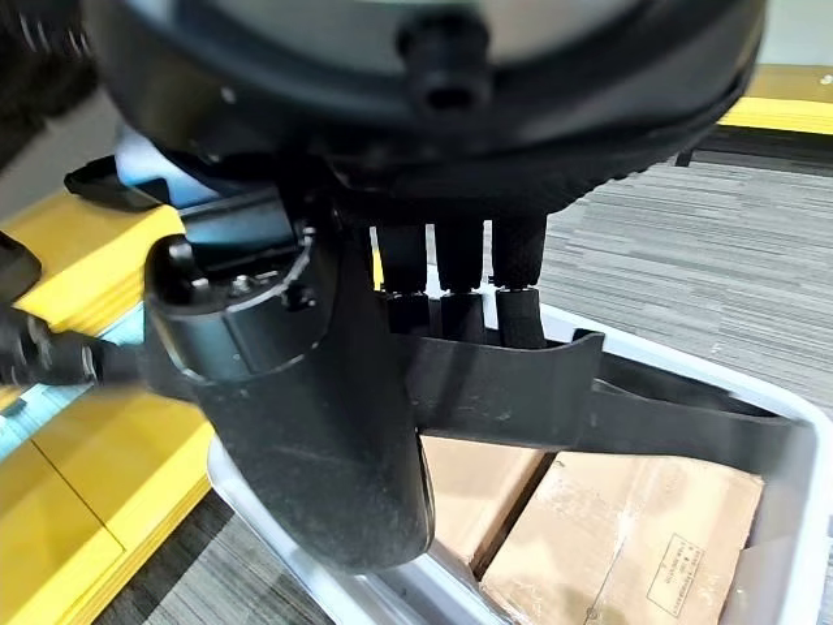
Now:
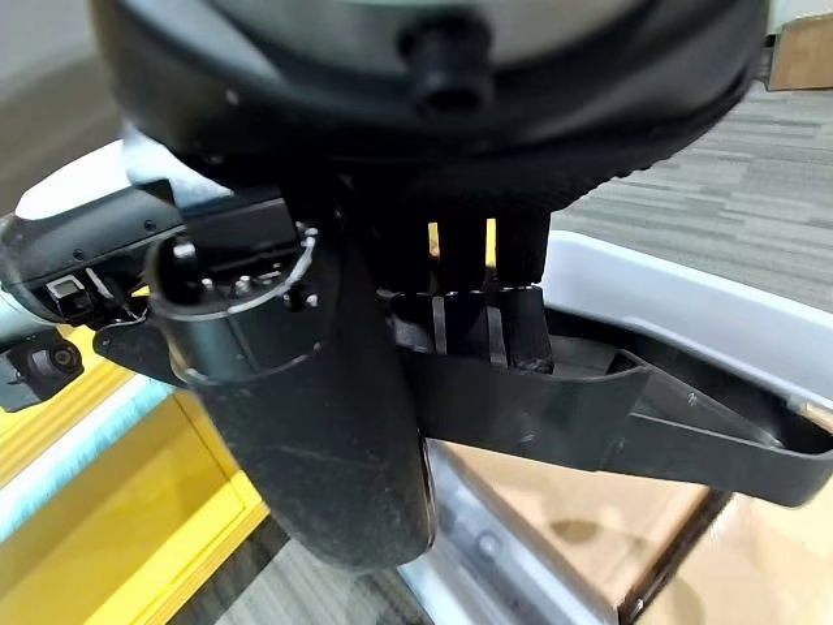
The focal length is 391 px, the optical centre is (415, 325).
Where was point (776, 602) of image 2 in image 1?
[579, 538]
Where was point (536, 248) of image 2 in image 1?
on the gripper
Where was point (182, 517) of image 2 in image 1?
[52, 569]
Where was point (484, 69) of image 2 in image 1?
on the gripper
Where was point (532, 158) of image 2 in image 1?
on the gripper
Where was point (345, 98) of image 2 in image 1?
on the gripper
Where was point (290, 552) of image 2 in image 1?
[181, 592]
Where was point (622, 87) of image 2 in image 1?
on the gripper
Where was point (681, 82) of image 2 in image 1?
on the gripper
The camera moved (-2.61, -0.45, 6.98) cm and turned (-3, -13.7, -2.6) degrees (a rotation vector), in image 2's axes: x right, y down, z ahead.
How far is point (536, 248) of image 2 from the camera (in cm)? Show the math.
In image 1: it moves with the camera, so can't triangulate
Estimated depth ≈ 11.3 cm
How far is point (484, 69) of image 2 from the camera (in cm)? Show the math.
In image 1: it moves with the camera, so can't triangulate
Estimated depth ≈ 4.6 cm
